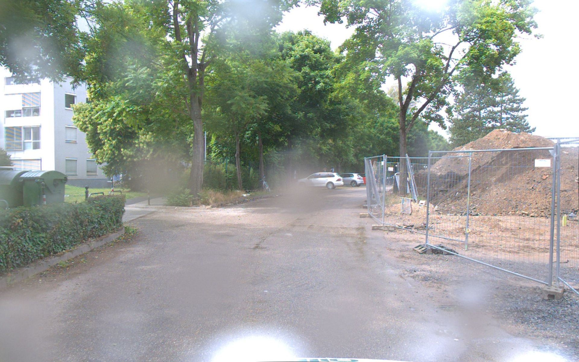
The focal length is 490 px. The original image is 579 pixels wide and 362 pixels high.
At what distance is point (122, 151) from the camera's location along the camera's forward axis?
33577 millimetres

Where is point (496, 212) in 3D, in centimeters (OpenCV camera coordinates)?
(710, 117, 1713)

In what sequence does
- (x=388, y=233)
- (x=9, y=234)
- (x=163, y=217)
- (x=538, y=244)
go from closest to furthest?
(x=9, y=234)
(x=538, y=244)
(x=388, y=233)
(x=163, y=217)

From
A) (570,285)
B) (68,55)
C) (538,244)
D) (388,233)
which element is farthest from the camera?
(388,233)

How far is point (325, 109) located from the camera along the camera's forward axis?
32182 mm

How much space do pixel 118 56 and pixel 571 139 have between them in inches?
340

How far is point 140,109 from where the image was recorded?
19995mm

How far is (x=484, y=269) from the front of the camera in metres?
8.28

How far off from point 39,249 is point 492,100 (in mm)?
77891

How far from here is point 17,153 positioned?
48042mm

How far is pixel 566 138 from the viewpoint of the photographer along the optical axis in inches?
259

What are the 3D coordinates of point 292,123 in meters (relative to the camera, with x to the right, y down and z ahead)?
(-0.10, -3.64, 34.27)

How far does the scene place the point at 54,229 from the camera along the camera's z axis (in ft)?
26.1

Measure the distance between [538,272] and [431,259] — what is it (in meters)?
1.78

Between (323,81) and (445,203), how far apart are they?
13287 millimetres

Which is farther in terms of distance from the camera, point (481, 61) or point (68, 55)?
point (481, 61)

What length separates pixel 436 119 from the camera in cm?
2477

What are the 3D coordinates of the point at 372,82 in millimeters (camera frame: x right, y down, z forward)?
(3384, -3918, 20927)

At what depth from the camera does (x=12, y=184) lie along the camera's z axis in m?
16.7

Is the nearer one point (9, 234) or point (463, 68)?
point (9, 234)

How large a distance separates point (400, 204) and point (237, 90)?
8.71 m

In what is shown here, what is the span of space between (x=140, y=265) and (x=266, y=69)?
51.9 ft

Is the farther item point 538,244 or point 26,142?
point 26,142
